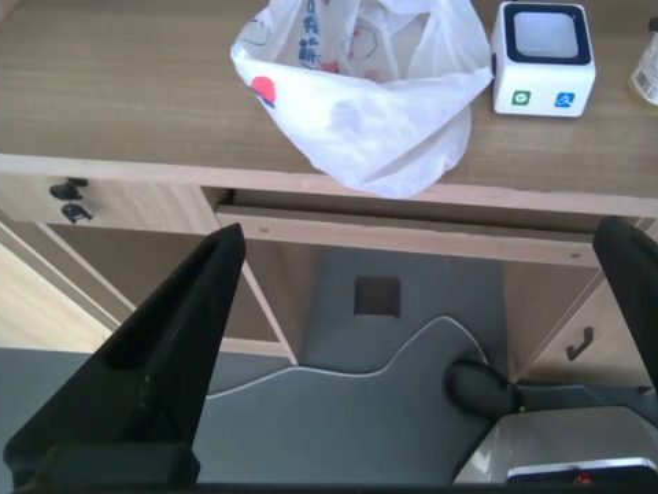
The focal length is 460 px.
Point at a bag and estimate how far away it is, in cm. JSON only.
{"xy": [348, 96], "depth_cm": 39.0}
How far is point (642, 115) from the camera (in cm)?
50.5
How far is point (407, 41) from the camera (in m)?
0.573
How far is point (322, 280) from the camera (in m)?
1.214
